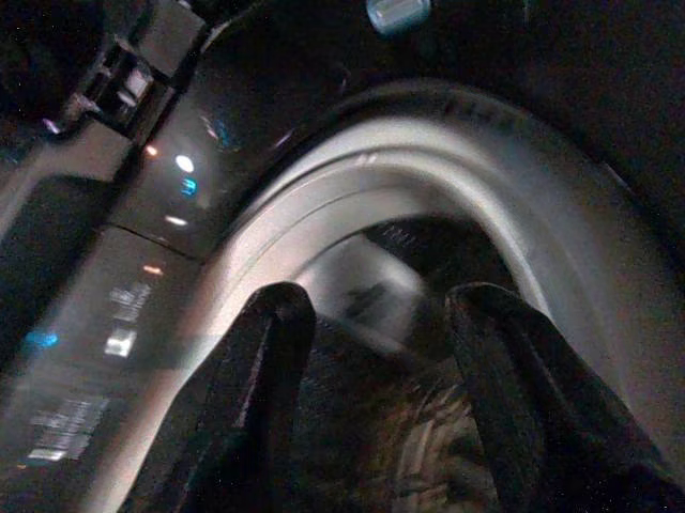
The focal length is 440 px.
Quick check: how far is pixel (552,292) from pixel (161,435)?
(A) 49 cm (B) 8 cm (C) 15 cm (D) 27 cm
(C) 15 cm

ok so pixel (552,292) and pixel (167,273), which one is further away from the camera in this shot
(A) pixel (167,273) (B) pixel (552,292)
(A) pixel (167,273)

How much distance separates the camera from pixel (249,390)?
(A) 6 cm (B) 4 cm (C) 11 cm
(A) 6 cm

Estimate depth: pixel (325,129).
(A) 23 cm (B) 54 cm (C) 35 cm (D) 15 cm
(C) 35 cm

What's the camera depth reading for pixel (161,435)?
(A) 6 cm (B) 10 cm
(A) 6 cm

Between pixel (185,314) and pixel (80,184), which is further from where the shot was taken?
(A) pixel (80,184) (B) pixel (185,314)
(B) pixel (185,314)

